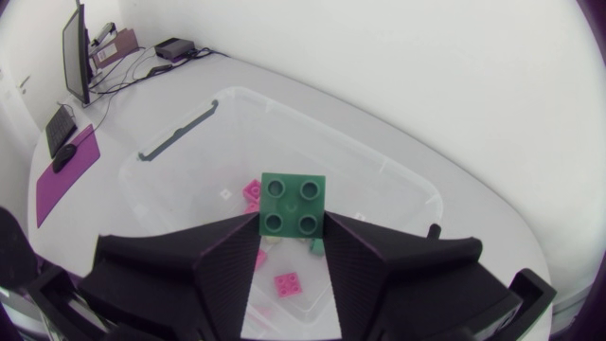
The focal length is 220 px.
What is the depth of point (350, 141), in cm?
20.4
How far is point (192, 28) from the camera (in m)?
0.763
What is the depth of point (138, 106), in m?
0.542
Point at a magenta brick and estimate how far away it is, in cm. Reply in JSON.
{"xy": [287, 280], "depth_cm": 25.4}
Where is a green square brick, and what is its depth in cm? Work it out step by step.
Pixel: (291, 209)
Edges: (260, 204), (323, 207)
Apparent size = sqrt((323 - 260)^2 + (207 - 204)^2) = 63 px
Actual size ≈ 3.0 cm
Depth = focal length * actual size / apparent size = 220 * 3.0 / 63 = 10.5 cm
